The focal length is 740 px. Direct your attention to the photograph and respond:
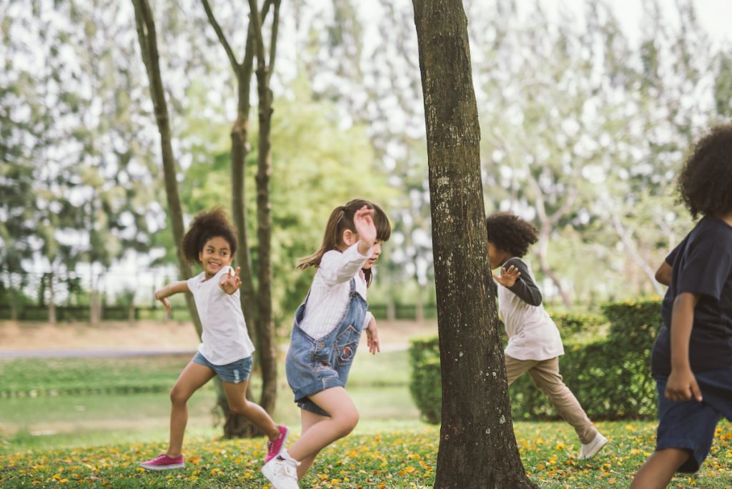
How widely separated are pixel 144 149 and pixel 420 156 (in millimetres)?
13915

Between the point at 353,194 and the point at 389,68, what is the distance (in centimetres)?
1957

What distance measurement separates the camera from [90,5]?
31781 millimetres

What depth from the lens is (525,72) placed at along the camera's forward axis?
30250 mm

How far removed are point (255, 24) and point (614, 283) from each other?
75.8 feet

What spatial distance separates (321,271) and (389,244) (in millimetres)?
36568

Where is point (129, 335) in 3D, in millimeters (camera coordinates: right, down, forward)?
(-10965, 4230, 34344)

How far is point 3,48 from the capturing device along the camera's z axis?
102ft

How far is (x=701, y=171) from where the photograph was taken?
320cm

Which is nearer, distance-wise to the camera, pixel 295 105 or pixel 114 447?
pixel 114 447

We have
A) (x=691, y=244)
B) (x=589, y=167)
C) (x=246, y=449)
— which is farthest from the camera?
(x=589, y=167)

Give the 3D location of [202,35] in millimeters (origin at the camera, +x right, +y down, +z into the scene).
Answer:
(-6902, -8835, 31266)

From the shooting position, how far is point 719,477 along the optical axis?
184 inches

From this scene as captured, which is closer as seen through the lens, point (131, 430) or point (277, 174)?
point (131, 430)

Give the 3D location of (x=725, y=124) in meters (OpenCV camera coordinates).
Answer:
(1.66, -0.55, 3.41)

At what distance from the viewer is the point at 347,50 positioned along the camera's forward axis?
39.2 m

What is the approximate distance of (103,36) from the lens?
32.9m

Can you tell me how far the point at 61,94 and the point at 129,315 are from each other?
1082 centimetres

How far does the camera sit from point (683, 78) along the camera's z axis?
30484 millimetres

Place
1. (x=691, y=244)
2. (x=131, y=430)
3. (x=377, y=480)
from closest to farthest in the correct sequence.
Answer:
(x=691, y=244), (x=377, y=480), (x=131, y=430)

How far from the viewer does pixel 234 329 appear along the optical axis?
17.7 feet

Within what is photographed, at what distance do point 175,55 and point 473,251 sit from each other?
31228 millimetres
